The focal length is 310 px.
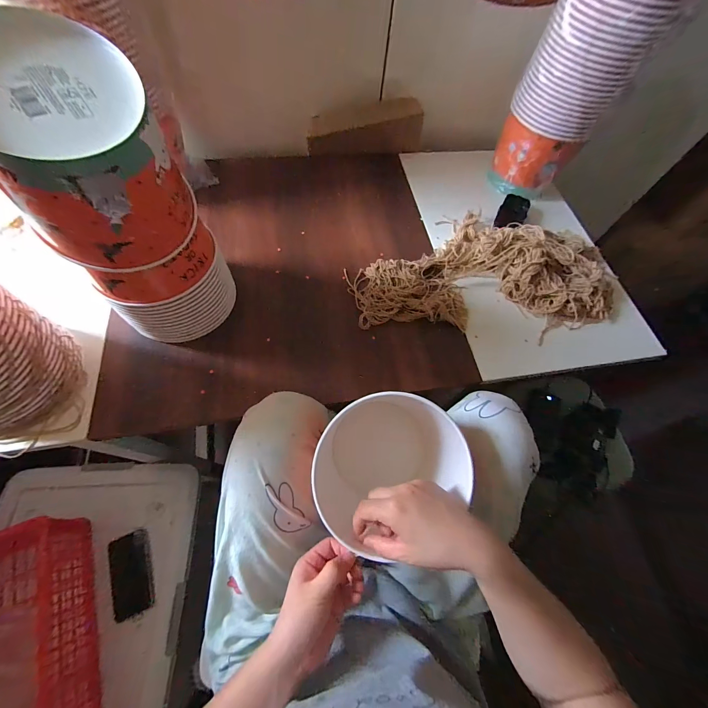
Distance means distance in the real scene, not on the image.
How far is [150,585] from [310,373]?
0.642 m

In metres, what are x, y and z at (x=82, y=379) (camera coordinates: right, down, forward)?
(-0.382, 0.036, 0.433)

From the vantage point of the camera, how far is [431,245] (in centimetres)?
60.0

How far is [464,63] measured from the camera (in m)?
0.713

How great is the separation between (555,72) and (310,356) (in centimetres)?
58.9

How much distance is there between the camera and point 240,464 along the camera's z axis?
332mm

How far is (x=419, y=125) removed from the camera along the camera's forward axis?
0.665m

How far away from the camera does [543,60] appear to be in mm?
499

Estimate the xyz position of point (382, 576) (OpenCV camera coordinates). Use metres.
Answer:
(0.038, 0.301, 0.417)

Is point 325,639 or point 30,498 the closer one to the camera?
point 325,639

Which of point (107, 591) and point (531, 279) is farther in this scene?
point (107, 591)

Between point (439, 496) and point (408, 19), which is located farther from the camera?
point (408, 19)

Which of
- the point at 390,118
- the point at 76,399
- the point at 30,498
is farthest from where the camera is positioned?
the point at 30,498

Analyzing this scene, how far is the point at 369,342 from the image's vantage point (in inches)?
19.59

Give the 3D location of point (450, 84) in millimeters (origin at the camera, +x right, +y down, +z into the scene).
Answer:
(234, -653, 747)

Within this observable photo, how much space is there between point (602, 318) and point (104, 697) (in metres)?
1.166

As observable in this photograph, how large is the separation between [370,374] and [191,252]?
0.966 ft

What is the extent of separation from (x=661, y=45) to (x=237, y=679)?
0.968 metres

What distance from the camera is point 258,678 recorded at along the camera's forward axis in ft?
0.896

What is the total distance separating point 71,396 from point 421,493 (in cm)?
47.5

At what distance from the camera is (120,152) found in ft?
0.799

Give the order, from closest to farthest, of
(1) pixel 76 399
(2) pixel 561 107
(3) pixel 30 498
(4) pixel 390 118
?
(1) pixel 76 399 < (2) pixel 561 107 < (4) pixel 390 118 < (3) pixel 30 498

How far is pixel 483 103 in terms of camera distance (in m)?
0.741
